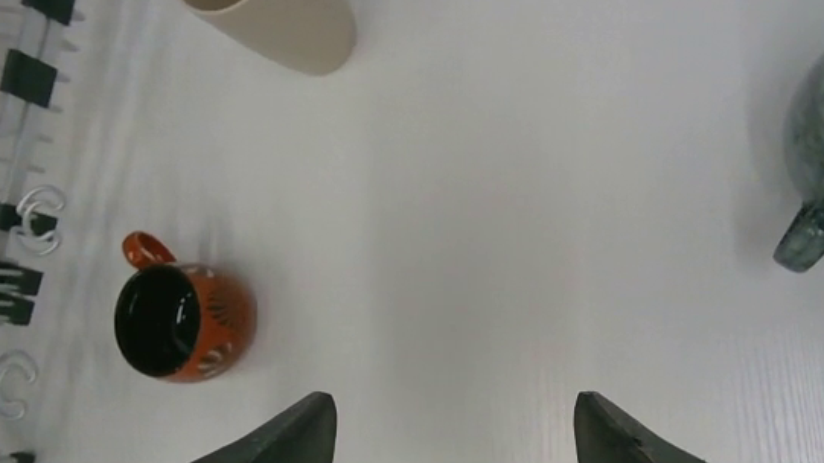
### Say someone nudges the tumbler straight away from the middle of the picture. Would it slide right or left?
Left

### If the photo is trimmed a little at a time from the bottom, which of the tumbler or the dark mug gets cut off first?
The dark mug

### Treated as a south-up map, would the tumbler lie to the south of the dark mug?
Yes

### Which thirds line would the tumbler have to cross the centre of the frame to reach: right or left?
Right

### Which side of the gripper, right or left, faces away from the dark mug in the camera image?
Right

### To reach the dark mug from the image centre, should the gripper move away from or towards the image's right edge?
Away from

